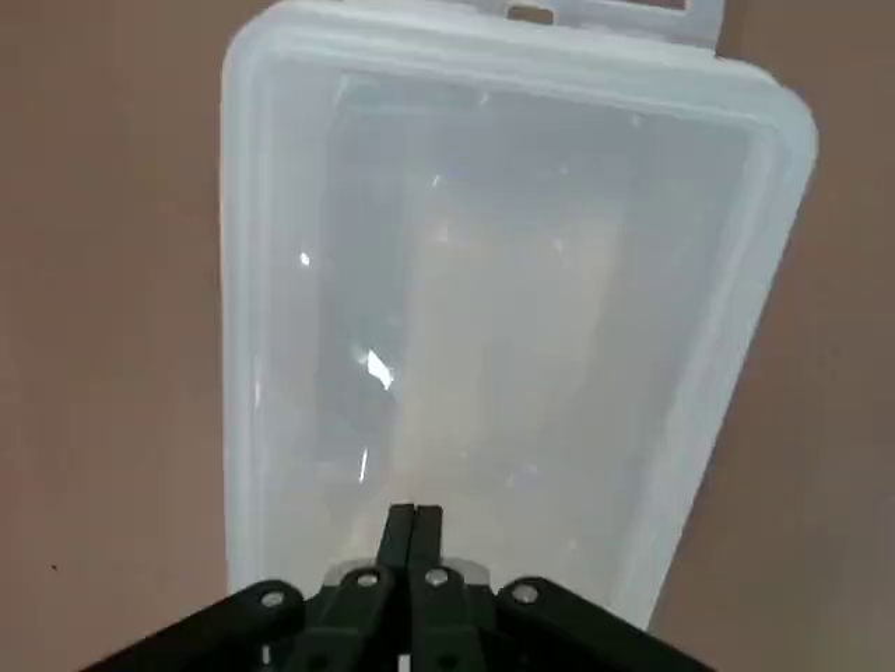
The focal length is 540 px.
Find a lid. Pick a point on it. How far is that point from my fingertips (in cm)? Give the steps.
Where the fingertips would meet: at (419, 528), depth ≈ 15.6 cm
Lid: at (490, 308), depth ≈ 26.3 cm
Ahead = object depth − fingertip depth = 26.3 − 15.6 = 10.7 cm
Right of the fingertips ≈ 2.8 cm
Down from the fingertips ≈ -6.9 cm
Distance = √(ahead² + right² + down²) = √(10.7² + 2.8² + (-6.9)²) = 13.0 cm
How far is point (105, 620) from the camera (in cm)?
37.2
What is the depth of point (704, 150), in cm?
22.5
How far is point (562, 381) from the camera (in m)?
0.275
